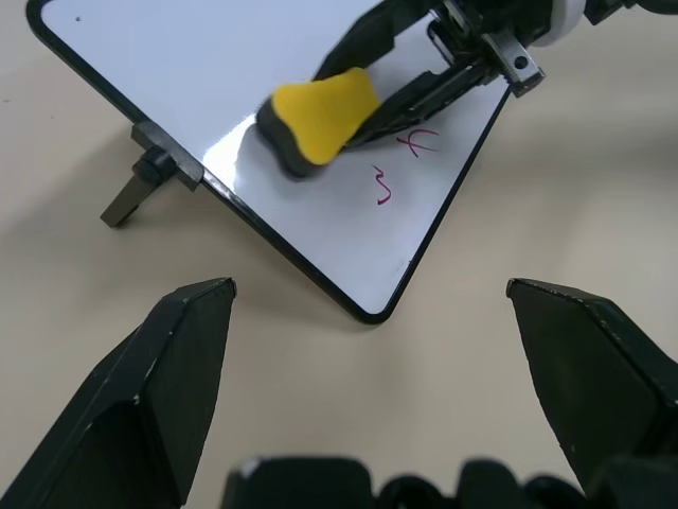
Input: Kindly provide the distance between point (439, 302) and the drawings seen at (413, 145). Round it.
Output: 9 centimeters.
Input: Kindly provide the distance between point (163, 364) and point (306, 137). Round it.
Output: 13 centimeters.
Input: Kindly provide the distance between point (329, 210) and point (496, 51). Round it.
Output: 10 centimeters.
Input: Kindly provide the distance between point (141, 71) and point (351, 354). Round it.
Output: 15 centimeters.
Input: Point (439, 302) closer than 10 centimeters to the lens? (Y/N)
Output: N.
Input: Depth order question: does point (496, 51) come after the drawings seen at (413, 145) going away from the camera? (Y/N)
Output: N.
